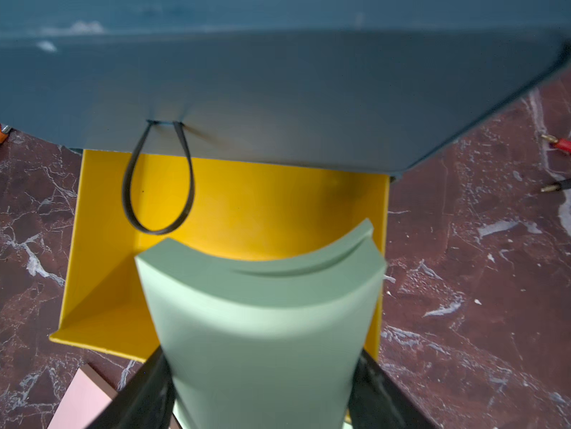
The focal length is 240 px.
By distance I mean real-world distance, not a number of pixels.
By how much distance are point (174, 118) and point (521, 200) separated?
1.020 feet

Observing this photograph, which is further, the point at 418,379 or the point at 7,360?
the point at 7,360

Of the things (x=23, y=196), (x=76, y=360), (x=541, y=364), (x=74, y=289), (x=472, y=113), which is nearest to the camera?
(x=472, y=113)

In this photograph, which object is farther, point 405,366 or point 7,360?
point 7,360

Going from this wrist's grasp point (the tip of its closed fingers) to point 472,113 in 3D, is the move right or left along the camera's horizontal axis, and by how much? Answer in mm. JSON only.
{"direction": "right", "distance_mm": 53}

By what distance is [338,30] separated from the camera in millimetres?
40

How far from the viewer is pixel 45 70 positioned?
0.055 m

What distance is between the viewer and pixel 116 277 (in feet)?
0.576

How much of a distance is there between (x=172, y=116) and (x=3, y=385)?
0.449 meters

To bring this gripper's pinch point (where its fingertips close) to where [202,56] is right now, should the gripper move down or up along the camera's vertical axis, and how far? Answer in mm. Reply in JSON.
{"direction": "up", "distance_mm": 79}

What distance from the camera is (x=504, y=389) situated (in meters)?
0.237

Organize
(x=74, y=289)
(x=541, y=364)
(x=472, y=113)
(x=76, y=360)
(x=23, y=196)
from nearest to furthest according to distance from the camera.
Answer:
(x=472, y=113)
(x=74, y=289)
(x=541, y=364)
(x=76, y=360)
(x=23, y=196)

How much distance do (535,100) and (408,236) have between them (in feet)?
0.558

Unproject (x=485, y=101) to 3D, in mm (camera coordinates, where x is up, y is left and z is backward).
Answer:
(22, -41, -55)

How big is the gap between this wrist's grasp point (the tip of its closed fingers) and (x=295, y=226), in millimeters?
103

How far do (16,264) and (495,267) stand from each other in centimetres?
56.3

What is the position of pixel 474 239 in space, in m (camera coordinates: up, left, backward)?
(-0.022, -0.177, -0.252)

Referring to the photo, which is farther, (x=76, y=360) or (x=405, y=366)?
(x=76, y=360)

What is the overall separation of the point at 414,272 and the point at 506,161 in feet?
0.435

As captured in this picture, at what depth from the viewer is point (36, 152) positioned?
11.98 inches

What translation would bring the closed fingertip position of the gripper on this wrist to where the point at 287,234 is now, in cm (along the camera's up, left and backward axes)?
(3.5, -1.1, -9.4)

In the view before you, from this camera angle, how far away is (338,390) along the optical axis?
0.080m

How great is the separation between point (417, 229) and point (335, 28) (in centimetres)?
25.2

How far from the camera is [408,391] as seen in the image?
24.1 centimetres

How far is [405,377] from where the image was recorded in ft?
0.797

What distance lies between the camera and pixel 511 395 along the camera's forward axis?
0.236 metres

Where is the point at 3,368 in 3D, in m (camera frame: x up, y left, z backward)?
(-0.188, 0.369, -0.274)
